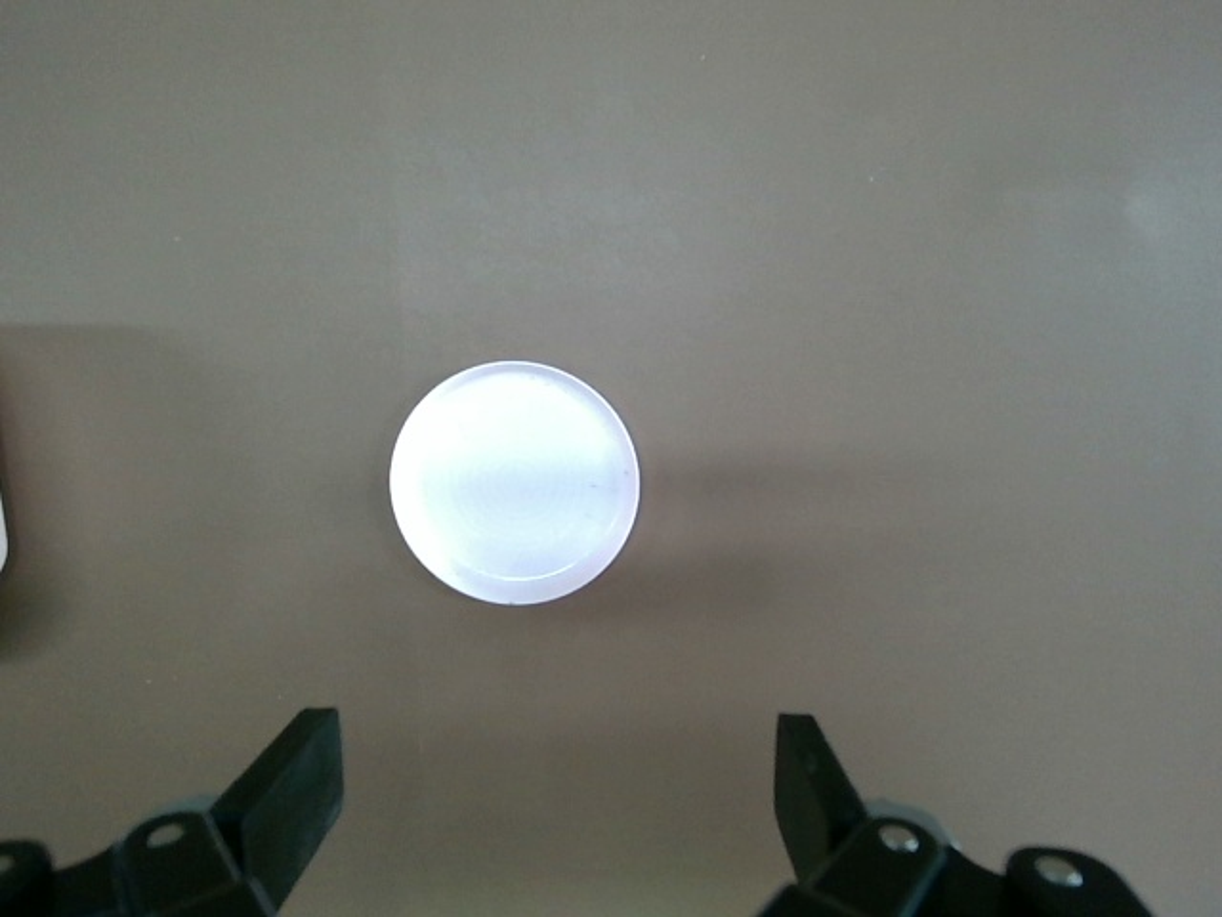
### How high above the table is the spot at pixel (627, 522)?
The spot at pixel (627, 522) is 0.6 in above the table.

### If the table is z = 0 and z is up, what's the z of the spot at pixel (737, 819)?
Relative to the table, the height of the spot at pixel (737, 819) is 0.0 in.

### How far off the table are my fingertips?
The tool tip's height over the table is 16.1 in.

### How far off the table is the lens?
The camera is 22.1 in above the table.

